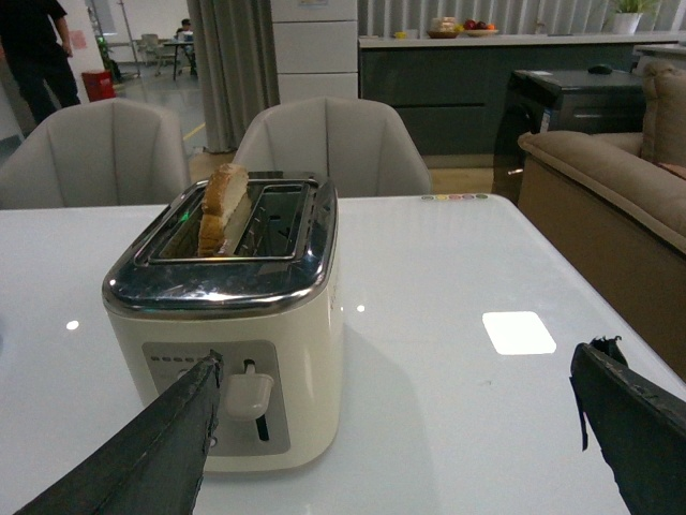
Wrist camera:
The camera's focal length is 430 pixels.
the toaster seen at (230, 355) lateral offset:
3 inches to the left.
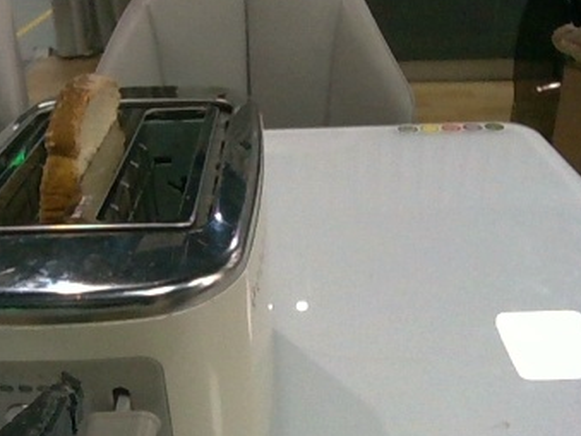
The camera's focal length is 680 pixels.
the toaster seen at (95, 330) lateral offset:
3 inches to the left.
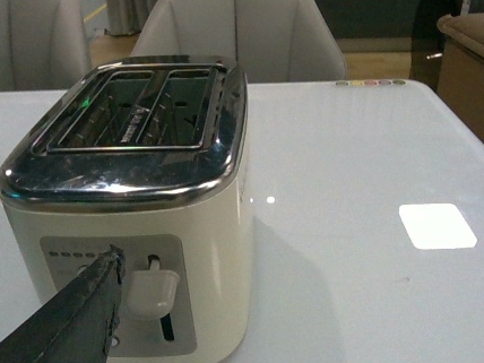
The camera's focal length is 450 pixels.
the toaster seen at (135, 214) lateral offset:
3 inches to the left.
